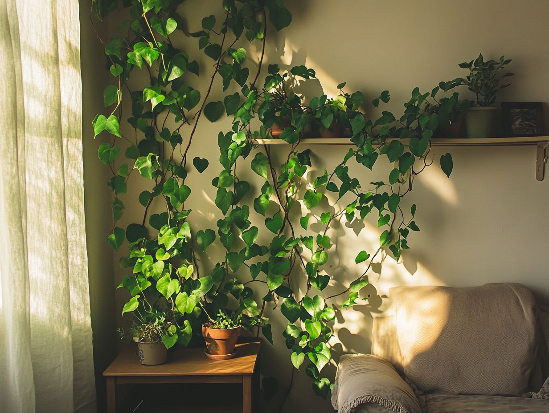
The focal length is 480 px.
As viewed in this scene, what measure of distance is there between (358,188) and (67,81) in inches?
52.7

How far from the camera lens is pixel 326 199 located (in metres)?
2.37

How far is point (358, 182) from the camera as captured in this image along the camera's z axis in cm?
233

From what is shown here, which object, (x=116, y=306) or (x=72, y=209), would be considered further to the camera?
(x=116, y=306)

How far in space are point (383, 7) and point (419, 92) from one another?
48 centimetres

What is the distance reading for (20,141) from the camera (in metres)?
1.57

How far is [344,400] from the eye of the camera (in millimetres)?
1804

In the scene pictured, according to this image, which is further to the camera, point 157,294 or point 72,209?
point 157,294

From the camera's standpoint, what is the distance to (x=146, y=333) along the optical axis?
6.75 ft

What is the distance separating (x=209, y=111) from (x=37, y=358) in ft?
4.26

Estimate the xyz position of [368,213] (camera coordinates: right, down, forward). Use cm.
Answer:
(47, 4, 237)

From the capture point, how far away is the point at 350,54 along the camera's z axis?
233cm

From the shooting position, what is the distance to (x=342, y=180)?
2.21m

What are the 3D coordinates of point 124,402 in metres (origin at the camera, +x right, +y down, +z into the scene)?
(-0.73, 0.96, 2.33)

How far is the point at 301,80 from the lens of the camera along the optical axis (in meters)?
2.35

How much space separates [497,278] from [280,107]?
4.42 ft

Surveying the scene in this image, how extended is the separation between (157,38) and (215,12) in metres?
0.31

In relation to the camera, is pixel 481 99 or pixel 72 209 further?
pixel 481 99

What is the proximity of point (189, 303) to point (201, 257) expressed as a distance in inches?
12.6

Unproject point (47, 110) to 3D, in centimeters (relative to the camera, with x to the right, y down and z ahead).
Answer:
(-82, -35, 173)

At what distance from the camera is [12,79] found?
1.50 metres
